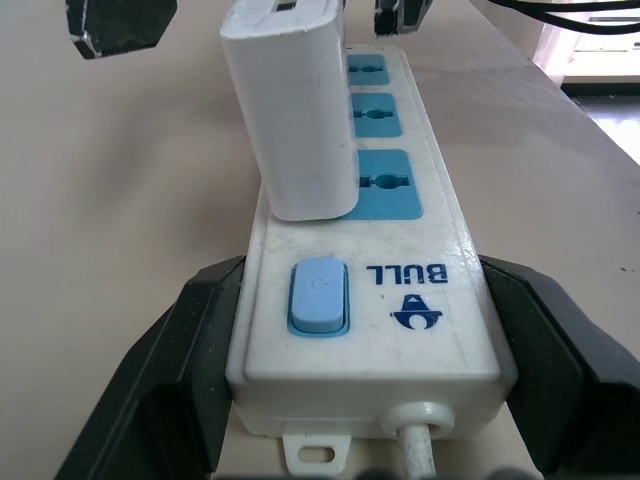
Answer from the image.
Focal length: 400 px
What is the true 3D distance from the spot at (600, 131) to the power strip at pixel (400, 289), in millimeters? Tell me briefly.
Roughly 174 mm in a straight line.
As seen in the photo, which lies farther from the camera: the spot at (108, 193) or the spot at (277, 267)? Tell me briefly.
I'd go with the spot at (108, 193).
what depth is the power strip at pixel (400, 289) at
[millimeters] Tell me briefly.
Depth: 88 mm.
How far away from the viewer does the spot at (235, 355) sit, in millimeters? Tell me briefly.
The camera is 78 mm from the spot at (235, 355).
Looking from the camera, how much further away is the spot at (429, 138) than the spot at (341, 434), in millimeters? Tell me briefly.
The spot at (429, 138) is farther by 39 mm.
I want the one farther from the camera, the spot at (103, 214) or the spot at (600, 131). Tell me briefly.
The spot at (600, 131) is the farther one.
Distance between the spot at (277, 267) and the spot at (108, 193) please
[millimeters] Tell me briefly.
It comes to 103 mm.
